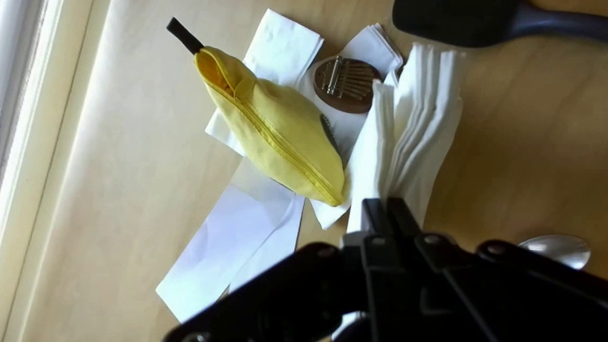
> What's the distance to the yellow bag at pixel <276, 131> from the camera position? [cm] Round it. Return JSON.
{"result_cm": 39}
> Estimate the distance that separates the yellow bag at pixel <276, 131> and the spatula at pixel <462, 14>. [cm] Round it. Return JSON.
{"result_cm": 20}
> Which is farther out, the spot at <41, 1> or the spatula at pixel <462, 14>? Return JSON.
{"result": "spot at <41, 1>"}
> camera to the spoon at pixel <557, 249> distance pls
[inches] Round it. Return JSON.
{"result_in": 13}
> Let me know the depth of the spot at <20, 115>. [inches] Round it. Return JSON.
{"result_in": 23}
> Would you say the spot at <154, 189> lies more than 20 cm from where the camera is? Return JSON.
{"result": true}
